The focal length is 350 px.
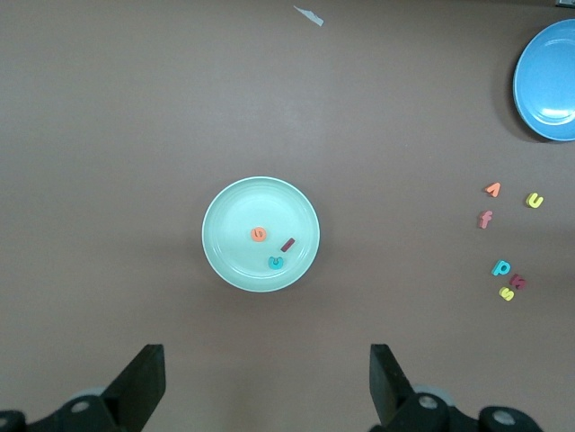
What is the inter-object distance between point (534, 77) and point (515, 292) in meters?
0.391

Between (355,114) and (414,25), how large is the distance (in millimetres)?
177

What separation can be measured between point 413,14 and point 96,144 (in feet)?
1.877

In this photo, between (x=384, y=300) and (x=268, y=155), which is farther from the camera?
(x=384, y=300)

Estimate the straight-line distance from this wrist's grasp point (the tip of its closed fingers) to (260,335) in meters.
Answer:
0.500

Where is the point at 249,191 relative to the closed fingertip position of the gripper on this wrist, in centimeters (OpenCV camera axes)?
(-6.0, -11.1, 43.1)

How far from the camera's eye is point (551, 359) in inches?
27.03

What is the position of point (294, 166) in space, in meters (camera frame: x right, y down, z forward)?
(0.007, -0.091, 0.601)

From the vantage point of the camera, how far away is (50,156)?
571 mm

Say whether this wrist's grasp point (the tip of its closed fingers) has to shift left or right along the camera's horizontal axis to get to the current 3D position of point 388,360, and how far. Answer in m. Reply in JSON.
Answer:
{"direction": "right", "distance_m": 0.047}

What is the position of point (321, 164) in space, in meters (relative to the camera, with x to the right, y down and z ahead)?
(0.053, -0.096, 0.603)

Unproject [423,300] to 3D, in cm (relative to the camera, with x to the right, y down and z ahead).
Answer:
(25.0, 15.0, 65.1)

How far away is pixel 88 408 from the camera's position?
10.2 centimetres

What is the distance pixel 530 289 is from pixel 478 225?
0.559 feet

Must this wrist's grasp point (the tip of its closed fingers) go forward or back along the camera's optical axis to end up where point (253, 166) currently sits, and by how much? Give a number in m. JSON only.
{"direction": "forward", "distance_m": 0.432}

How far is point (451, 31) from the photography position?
1.925ft

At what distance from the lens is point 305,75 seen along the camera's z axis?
22.87 inches

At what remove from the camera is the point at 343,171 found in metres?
0.608

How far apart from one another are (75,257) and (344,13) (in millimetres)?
615

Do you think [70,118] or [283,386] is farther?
[283,386]

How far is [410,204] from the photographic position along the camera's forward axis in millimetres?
624

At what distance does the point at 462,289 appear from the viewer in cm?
65.3

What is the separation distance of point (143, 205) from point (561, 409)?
2.969ft

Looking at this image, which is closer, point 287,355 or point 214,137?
point 214,137

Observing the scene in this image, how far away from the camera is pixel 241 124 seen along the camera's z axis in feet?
1.919
